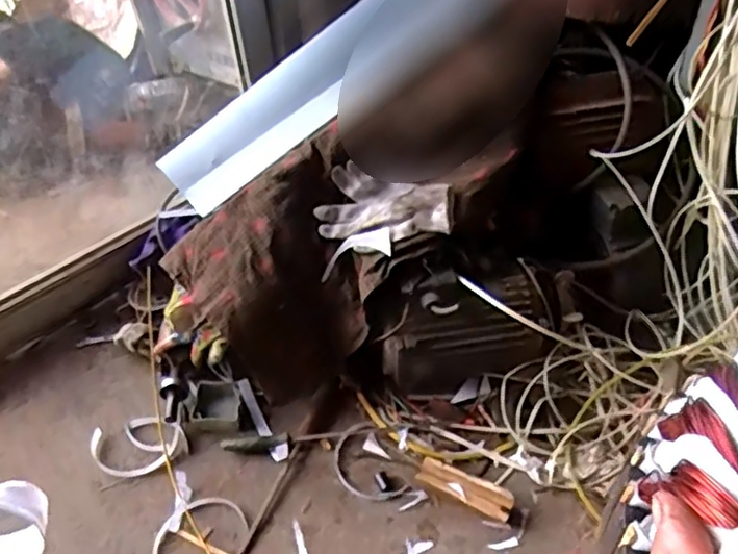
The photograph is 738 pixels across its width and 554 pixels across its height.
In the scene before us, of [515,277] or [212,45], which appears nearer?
[515,277]

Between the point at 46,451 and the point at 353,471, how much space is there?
1.528 feet

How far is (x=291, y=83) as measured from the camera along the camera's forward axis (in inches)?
42.02

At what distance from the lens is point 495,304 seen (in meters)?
0.956

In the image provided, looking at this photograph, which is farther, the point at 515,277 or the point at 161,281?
the point at 161,281

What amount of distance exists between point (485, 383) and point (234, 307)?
0.399 meters

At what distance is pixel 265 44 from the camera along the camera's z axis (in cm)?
119.6

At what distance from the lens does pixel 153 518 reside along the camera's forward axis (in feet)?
3.053

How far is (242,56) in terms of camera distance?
3.862 feet

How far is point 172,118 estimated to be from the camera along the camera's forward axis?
65.70 inches

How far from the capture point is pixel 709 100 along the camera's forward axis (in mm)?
935

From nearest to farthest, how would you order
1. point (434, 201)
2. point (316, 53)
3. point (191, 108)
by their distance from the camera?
point (434, 201), point (316, 53), point (191, 108)

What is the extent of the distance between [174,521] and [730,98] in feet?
3.090

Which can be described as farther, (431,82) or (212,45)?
(212,45)

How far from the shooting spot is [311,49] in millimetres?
1070

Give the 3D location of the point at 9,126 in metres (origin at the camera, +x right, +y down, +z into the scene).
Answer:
(-0.522, -0.219, 0.972)

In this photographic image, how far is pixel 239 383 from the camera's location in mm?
1029

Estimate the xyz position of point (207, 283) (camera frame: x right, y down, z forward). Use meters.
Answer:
(-0.224, 0.009, 0.930)

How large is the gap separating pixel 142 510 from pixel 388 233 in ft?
1.705

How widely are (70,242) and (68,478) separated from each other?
1.922ft

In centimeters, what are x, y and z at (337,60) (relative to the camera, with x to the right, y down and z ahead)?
(-5.0, -34.7, 107.4)

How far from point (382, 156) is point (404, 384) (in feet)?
1.132

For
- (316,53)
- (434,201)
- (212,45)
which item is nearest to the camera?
(434,201)
